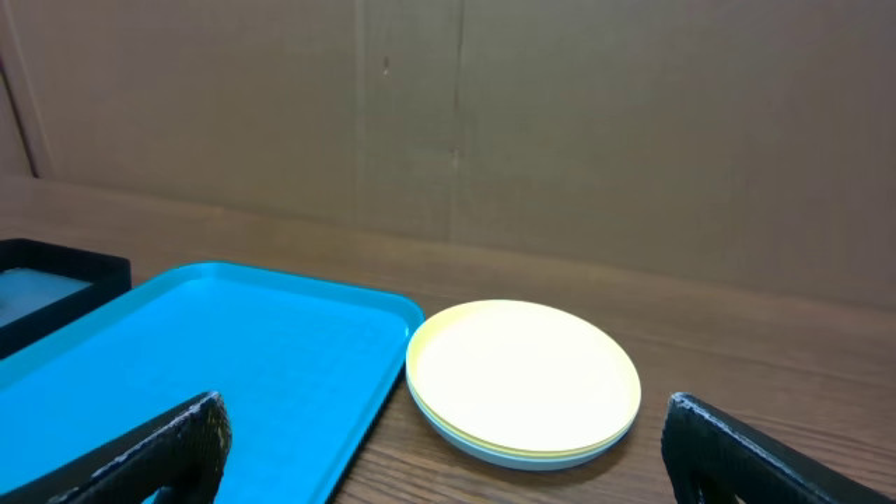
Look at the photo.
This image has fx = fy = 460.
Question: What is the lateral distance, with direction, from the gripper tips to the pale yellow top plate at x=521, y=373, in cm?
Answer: Just about 6.4cm to the right.

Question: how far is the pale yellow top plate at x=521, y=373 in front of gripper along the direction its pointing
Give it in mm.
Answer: Still 236mm.

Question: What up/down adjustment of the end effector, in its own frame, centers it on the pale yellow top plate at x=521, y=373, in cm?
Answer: Move 18.4cm down.

